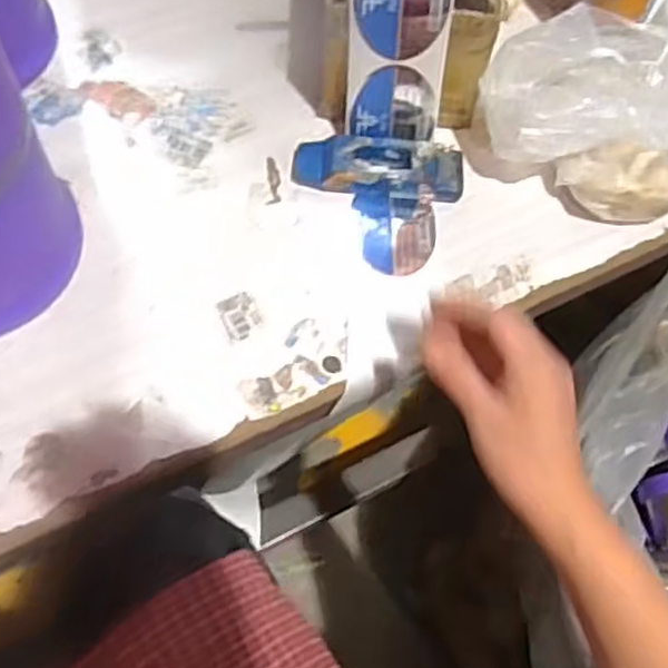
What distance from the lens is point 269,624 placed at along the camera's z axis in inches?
18.53

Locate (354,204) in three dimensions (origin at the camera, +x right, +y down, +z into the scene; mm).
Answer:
(16, -102, 612)

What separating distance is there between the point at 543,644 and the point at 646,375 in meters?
0.247

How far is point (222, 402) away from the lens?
1.764 ft

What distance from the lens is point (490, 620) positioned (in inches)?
33.22

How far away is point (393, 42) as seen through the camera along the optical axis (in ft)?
1.855

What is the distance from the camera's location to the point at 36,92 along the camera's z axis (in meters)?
0.639

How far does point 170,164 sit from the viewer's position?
624 millimetres

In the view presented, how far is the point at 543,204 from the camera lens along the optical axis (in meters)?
0.623

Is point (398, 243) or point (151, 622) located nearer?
point (151, 622)

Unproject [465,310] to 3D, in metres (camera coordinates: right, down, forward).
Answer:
(0.080, -0.015, 0.481)

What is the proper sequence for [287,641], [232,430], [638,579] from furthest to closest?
[232,430], [287,641], [638,579]

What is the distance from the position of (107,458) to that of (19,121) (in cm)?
21.9

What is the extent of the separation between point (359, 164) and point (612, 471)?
12.35 inches

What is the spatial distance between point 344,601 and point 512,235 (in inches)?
26.82

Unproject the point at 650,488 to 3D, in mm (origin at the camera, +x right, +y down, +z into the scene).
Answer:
(309, 149, 782)

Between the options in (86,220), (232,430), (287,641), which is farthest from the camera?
(86,220)

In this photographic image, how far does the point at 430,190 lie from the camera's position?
606 mm

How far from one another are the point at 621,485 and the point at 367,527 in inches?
22.97

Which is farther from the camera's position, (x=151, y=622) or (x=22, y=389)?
(x=22, y=389)

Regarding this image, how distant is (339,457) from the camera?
116.5 cm

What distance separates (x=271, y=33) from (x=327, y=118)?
11.9cm

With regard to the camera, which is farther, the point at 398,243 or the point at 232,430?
the point at 398,243
